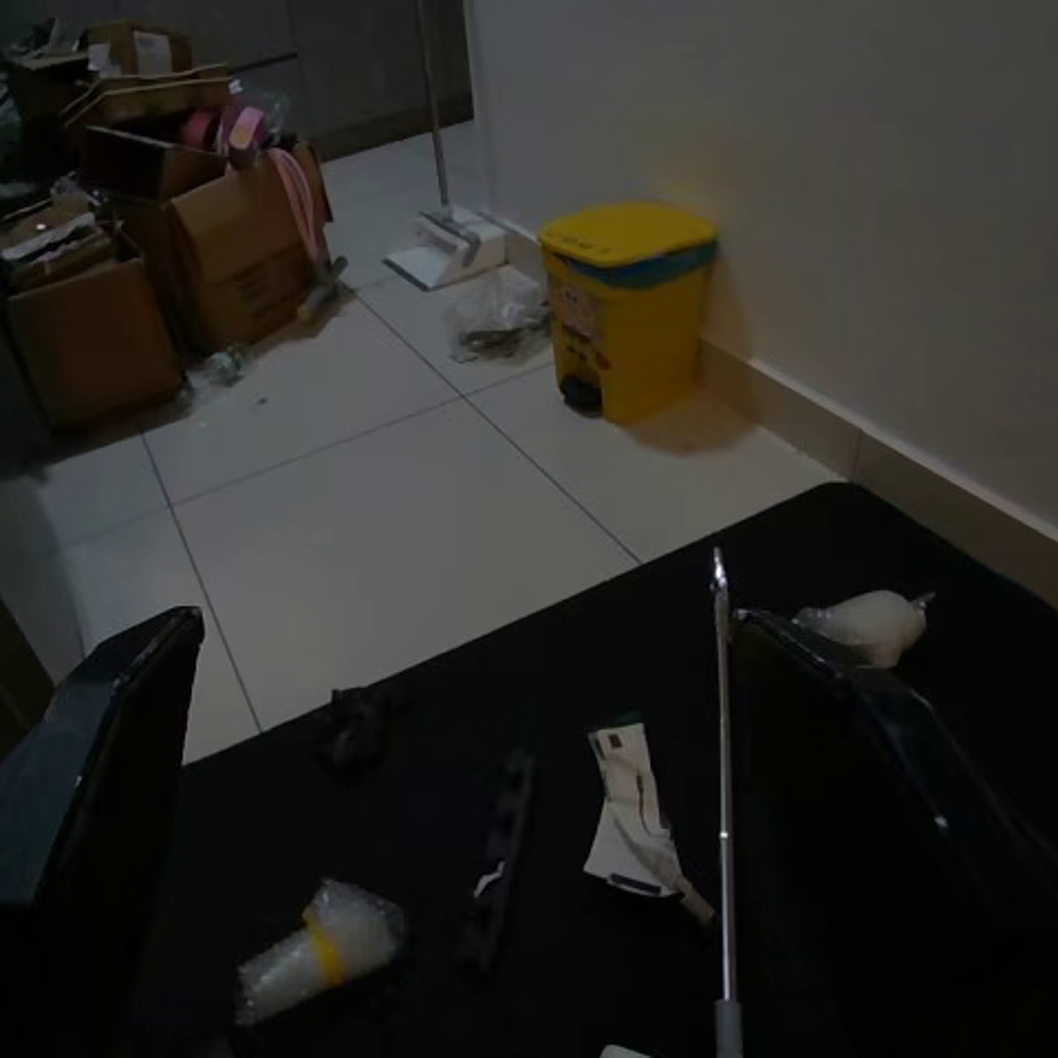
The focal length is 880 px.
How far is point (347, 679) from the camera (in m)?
1.07
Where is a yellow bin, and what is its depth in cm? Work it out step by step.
Position in the image: (627, 265)
Edges: (554, 321), (701, 304)
Size in pixels = sqrt((701 - 554)^2 + (321 - 304)^2) = 148 px
True size: about 22.0 cm
Distance = focal length * true size / size in pixels = 880 * 22.0 / 148 = 130.8 cm
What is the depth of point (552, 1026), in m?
0.73
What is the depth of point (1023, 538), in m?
0.98
